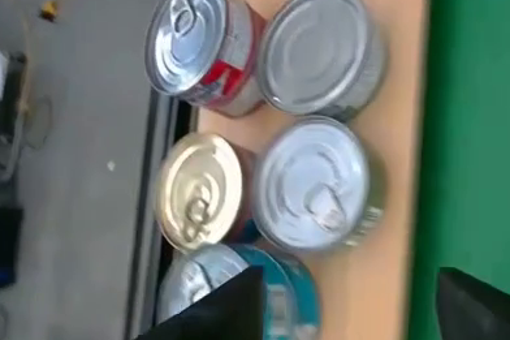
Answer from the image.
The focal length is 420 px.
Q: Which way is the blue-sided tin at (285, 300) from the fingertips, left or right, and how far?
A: The left-right offset of the blue-sided tin at (285, 300) with respect to the end effector is 24 mm to the left.
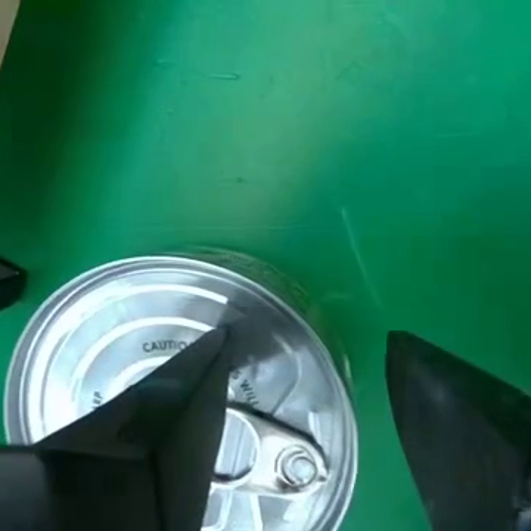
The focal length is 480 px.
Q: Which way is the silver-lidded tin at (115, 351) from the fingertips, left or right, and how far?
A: The left-right offset of the silver-lidded tin at (115, 351) with respect to the end effector is 41 mm to the left.
